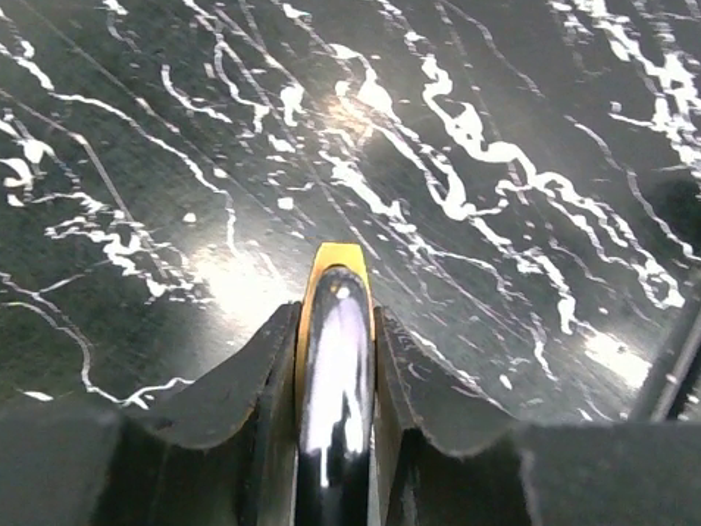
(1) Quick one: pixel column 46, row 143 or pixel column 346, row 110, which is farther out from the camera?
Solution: pixel column 346, row 110
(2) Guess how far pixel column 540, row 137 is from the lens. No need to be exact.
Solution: 36 cm
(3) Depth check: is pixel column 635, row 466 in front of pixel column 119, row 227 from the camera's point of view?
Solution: yes
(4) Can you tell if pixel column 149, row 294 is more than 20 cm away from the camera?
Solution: yes
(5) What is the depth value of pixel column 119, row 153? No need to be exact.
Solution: 26 cm
